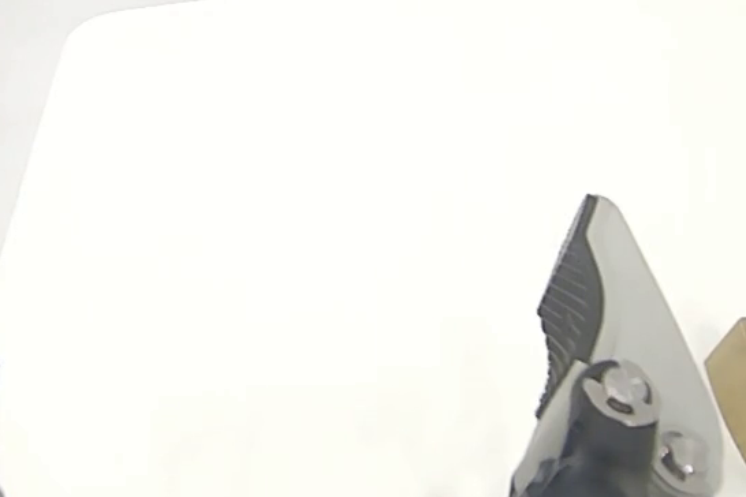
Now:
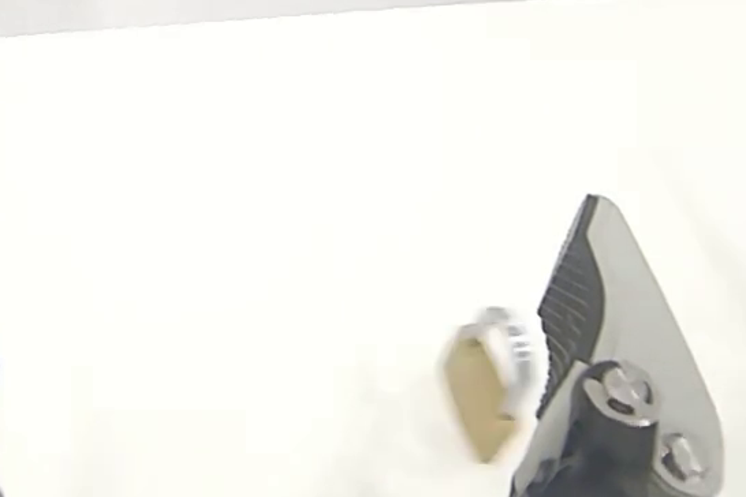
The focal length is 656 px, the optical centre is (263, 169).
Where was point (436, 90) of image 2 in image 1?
[681, 32]
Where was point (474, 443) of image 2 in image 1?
out of view
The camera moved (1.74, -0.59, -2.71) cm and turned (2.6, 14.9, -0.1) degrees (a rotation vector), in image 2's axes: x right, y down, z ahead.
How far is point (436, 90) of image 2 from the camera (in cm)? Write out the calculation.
In image 1: (681, 32)
Lens distortion: too large to triangulate
Estimated depth: about 43.4 cm
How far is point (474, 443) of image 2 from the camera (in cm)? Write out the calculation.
In image 1: out of view, so can't triangulate
Estimated depth: about 26.1 cm
